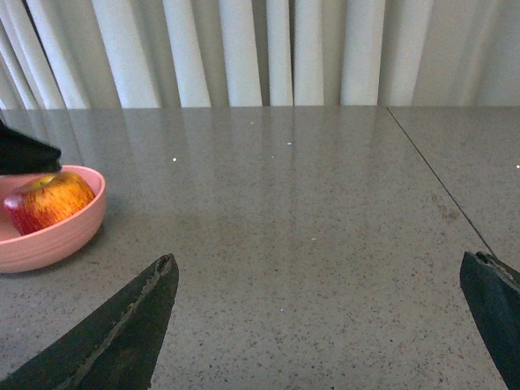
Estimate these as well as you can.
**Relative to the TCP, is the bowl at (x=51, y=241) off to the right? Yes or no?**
no

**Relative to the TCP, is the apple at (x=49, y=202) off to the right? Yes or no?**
no

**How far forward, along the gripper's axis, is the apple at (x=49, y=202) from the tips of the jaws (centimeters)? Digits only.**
18.0

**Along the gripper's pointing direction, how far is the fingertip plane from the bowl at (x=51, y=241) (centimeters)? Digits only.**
14.9

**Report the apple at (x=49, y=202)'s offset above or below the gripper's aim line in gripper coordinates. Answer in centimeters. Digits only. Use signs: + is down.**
9.8

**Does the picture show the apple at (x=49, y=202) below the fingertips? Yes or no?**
no

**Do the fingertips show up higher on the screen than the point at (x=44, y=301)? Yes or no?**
yes

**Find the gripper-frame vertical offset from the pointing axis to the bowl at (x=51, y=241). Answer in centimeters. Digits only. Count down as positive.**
11.7

